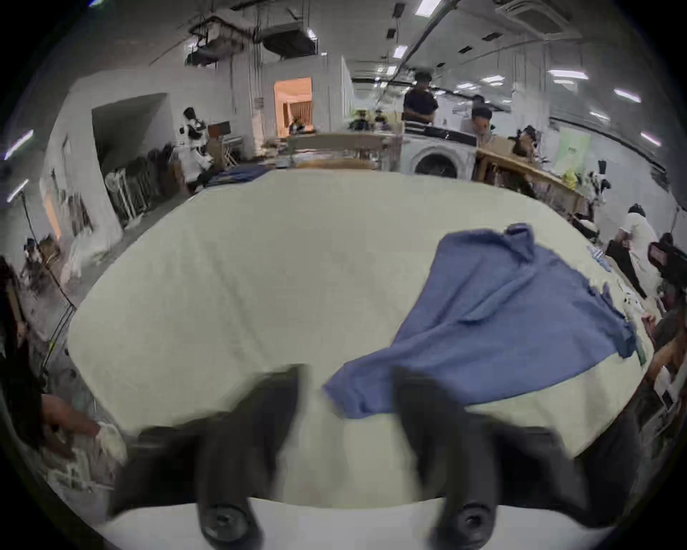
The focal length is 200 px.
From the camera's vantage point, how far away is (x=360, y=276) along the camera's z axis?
314mm

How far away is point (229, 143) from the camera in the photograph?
11.557 feet

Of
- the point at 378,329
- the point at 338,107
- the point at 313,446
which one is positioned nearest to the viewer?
the point at 313,446

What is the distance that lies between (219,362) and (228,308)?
3.36 inches

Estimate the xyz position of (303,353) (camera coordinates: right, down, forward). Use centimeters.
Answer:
(-4.6, 8.8, 21.7)

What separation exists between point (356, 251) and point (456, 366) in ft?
0.811

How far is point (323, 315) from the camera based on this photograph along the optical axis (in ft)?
0.847

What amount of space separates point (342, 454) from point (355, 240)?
0.343 m

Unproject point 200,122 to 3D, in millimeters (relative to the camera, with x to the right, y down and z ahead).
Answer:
(-2363, -2516, 2157)

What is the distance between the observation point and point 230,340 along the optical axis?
8.77 inches

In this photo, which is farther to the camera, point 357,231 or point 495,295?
point 357,231

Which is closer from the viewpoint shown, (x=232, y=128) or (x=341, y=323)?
(x=341, y=323)

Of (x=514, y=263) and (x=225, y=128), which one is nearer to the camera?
(x=514, y=263)

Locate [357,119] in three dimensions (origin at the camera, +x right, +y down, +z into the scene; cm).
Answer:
(18.0, -204.3, 216.0)

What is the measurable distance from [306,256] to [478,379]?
316 millimetres

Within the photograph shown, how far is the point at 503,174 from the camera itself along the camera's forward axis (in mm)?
1850

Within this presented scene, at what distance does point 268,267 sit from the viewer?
32.8 cm

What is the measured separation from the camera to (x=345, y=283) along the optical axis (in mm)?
303

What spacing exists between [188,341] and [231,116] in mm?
6452

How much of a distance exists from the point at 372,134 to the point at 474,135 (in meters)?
0.770

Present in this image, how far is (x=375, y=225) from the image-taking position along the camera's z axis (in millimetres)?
444

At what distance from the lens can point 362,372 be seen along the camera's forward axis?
190mm

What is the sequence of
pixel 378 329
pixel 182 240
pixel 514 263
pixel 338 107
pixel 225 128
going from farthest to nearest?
pixel 338 107
pixel 225 128
pixel 182 240
pixel 514 263
pixel 378 329
